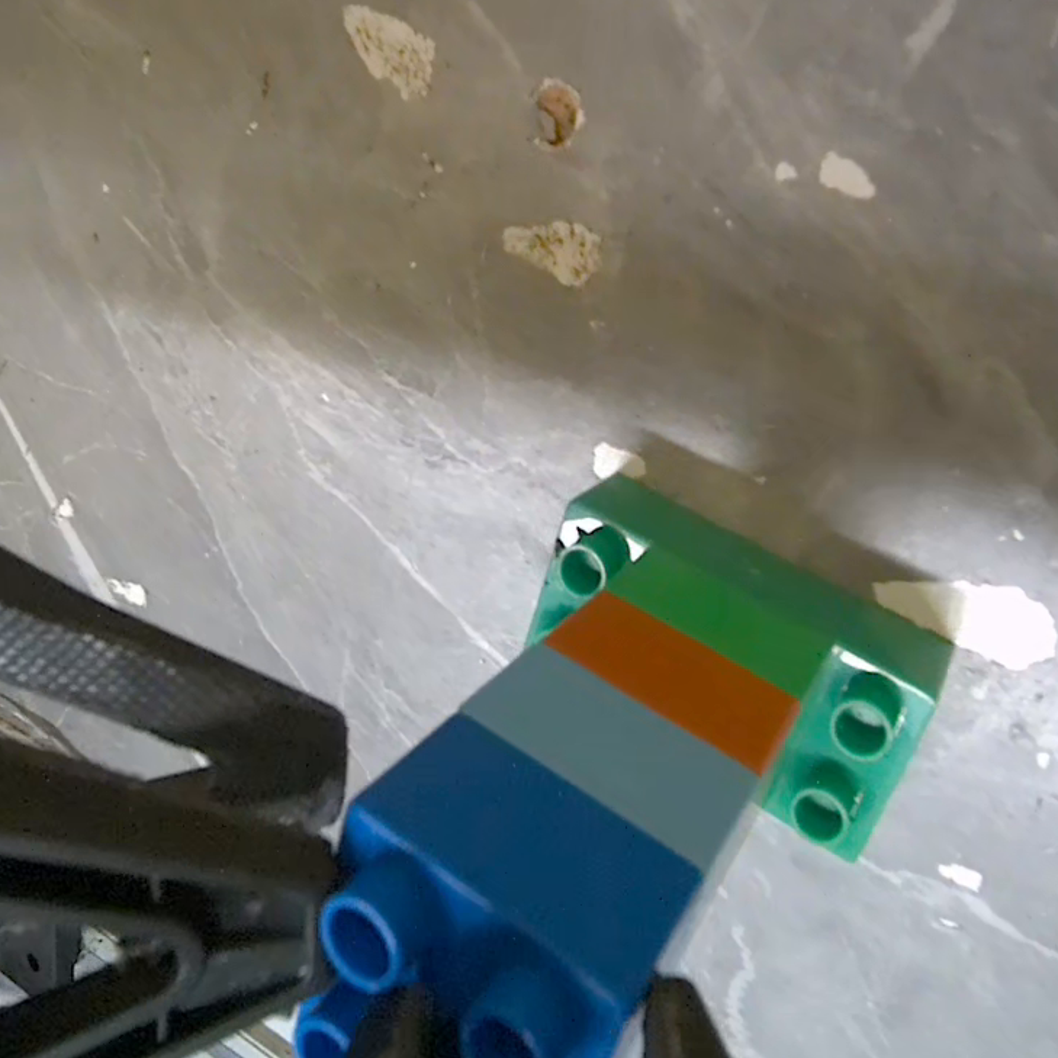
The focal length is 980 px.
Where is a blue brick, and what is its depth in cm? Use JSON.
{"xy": [507, 897], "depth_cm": 9.1}
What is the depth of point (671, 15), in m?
0.157
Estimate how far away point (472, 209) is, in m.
0.182
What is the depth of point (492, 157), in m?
0.178
